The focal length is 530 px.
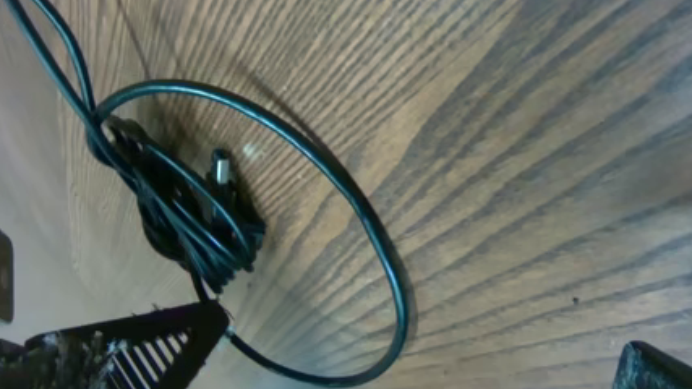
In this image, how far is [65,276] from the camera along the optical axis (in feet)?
3.051

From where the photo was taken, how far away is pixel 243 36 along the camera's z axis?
0.172 meters

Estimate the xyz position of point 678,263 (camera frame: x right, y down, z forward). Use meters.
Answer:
(0.072, 0.015, 0.112)

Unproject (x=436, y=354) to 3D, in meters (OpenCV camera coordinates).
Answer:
(0.036, 0.063, 0.208)

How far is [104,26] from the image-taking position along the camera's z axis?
0.244 m

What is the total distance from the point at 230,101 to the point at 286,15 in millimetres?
45

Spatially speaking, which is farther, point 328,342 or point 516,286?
point 328,342

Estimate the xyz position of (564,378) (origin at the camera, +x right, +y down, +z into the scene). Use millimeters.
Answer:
(68, 57, 162)

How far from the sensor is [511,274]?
151 mm

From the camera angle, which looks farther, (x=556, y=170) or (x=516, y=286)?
(x=516, y=286)

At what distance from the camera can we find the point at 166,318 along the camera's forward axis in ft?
0.803

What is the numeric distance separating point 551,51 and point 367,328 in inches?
6.50

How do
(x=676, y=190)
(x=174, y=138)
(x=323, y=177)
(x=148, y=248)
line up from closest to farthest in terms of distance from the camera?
(x=676, y=190) < (x=323, y=177) < (x=174, y=138) < (x=148, y=248)

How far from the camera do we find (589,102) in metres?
0.104

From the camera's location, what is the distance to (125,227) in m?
0.443

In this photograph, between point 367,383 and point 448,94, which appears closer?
point 448,94

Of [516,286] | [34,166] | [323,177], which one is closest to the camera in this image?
[516,286]

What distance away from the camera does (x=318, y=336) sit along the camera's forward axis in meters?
0.284

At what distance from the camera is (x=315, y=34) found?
14.9cm

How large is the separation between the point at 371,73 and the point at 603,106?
61 mm

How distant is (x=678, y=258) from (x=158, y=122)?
23.1 cm

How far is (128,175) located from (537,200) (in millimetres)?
178

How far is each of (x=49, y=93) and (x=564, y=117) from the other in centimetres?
37.1
